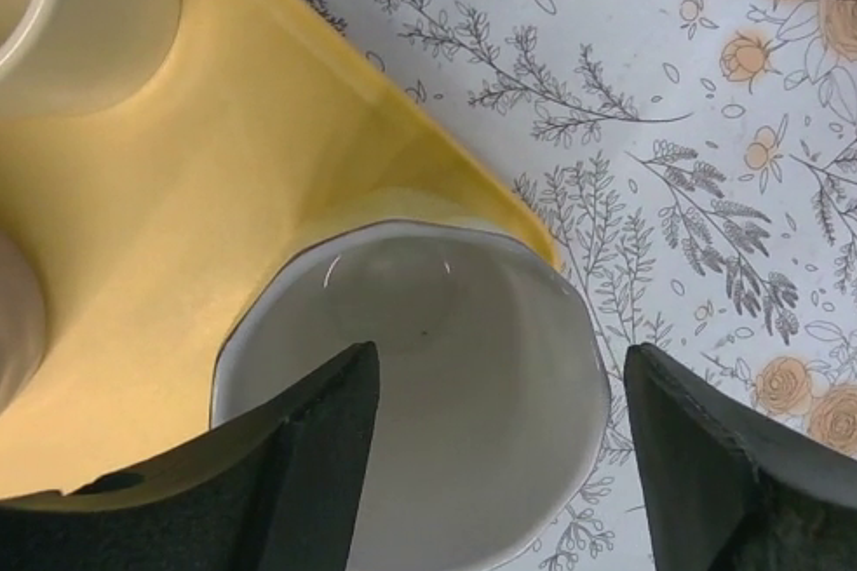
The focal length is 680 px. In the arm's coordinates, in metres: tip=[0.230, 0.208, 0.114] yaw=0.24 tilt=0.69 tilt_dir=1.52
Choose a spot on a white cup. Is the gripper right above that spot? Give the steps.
White cup: pixel (420, 406)
Going straight down, the gripper lands at: (442, 271)
Gap right in the picture ≈ -0.012 m
Gap up in the picture ≈ -0.034 m
Picture right, in the arm's axes = (cos(yaw), sin(yaw)) = (cos(0.24), sin(0.24)) = (0.971, 0.238)
Picture up, in the arm's axes = (-sin(yaw), cos(yaw)) = (-0.238, 0.971)
Move = gap right × picture right + gap up × picture up = -0.012 × (0.971, 0.238) + (-0.034) × (-0.238, 0.971) = (-0.004, -0.036) m
Goal = tip + move = (0.230, 0.208) + (-0.004, -0.036) = (0.226, 0.172) m
Distance to move = √((-0.004)² + (-0.036)²) = 0.036 m
Lined up (within 0.02 m)? 0.036 ≥ 0.02, so no
